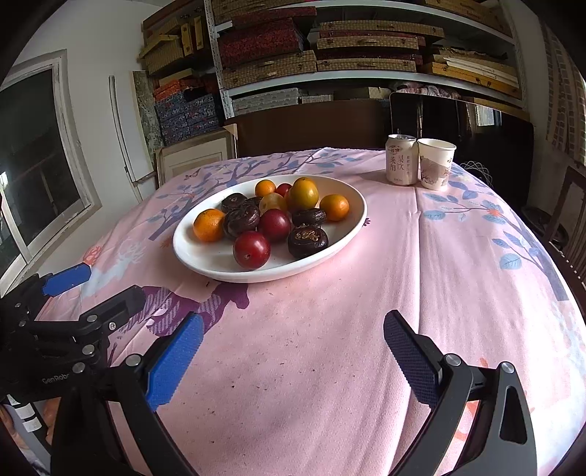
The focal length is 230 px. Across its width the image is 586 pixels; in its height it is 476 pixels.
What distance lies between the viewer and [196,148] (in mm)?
1212

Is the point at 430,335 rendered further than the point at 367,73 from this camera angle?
No

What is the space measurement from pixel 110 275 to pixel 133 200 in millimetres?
1273

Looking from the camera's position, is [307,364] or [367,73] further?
[367,73]

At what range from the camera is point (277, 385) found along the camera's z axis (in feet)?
0.470

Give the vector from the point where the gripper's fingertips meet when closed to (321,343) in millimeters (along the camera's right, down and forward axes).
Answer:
(20, 38, 39)

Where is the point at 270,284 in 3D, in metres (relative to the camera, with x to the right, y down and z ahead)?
(-0.025, 0.036, 0.230)

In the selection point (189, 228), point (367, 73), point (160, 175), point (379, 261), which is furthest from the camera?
point (160, 175)

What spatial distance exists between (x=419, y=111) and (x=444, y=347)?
112.5cm

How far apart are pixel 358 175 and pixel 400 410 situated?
416mm

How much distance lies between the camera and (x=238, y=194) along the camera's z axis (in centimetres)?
35.8

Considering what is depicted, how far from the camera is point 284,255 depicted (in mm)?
251

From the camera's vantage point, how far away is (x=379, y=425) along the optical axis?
10.4 cm

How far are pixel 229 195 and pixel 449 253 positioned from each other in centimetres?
33.3

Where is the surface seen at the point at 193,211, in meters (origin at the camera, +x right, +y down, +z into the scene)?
(-0.158, -0.060, 0.326)

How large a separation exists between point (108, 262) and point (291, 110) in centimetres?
112.4

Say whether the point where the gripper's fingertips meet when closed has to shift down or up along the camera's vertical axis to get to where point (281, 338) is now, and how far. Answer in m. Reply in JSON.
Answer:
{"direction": "down", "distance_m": 0.037}

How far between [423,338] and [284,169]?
19.65 inches

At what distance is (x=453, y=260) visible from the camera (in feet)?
0.667

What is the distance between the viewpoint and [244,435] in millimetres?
111

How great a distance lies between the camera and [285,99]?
3.500ft

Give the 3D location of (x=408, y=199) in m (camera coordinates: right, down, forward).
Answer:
(0.184, -0.081, 0.329)

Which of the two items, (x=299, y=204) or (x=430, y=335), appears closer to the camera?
(x=430, y=335)

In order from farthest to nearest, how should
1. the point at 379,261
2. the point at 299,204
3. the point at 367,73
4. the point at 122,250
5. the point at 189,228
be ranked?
the point at 367,73
the point at 122,250
the point at 189,228
the point at 299,204
the point at 379,261

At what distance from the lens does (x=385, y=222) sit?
0.286m

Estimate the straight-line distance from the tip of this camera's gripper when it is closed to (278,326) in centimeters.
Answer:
6.8

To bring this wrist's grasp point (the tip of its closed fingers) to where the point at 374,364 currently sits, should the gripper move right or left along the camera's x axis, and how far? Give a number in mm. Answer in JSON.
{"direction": "right", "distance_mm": 57}
